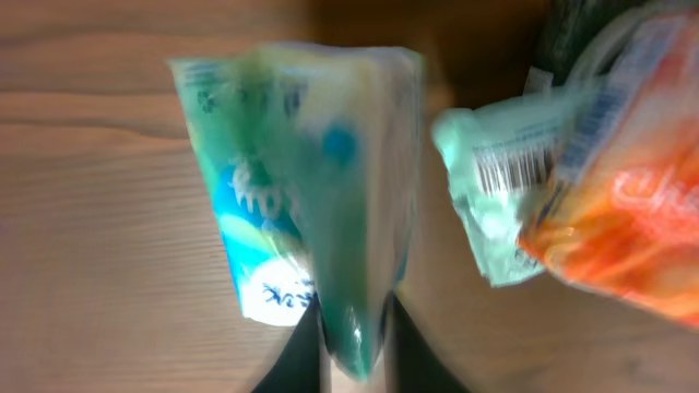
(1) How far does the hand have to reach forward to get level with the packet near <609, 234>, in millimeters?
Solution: 11
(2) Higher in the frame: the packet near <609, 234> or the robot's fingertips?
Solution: the packet near <609, 234>
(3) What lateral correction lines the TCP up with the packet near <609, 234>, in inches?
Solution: 2.8 to the right
